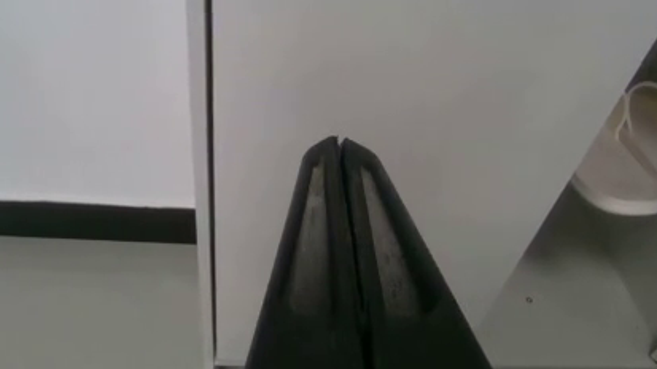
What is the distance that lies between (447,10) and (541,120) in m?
0.113

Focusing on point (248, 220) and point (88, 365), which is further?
point (88, 365)

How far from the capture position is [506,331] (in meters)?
0.667

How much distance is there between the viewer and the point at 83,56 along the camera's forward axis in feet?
2.051

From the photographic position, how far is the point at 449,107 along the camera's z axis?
13.15 inches

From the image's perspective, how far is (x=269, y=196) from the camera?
1.204 feet

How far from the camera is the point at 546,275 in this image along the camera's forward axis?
28.94 inches

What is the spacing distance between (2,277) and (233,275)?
21.46 inches

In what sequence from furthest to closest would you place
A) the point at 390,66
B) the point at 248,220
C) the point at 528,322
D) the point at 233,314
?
the point at 528,322 > the point at 233,314 > the point at 248,220 > the point at 390,66

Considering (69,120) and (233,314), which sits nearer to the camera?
(233,314)

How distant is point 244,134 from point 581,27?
8.22 inches

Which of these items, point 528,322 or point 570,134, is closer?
point 570,134

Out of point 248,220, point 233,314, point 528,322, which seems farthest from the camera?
point 528,322

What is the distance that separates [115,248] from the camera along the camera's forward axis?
82.4 centimetres

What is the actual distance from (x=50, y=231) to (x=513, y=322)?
0.708 m

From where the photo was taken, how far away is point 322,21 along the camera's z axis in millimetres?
280

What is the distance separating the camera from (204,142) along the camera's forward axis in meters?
0.318

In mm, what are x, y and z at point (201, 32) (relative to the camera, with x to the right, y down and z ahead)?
(-67, -80, 268)

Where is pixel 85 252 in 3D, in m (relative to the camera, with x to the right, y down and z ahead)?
(-0.393, 0.109, 0.812)

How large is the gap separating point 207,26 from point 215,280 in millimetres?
230

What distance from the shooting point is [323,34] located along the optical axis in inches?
11.23

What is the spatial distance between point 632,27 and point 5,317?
819 mm

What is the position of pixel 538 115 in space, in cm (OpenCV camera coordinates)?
(13.7, -4.6, 34.8)
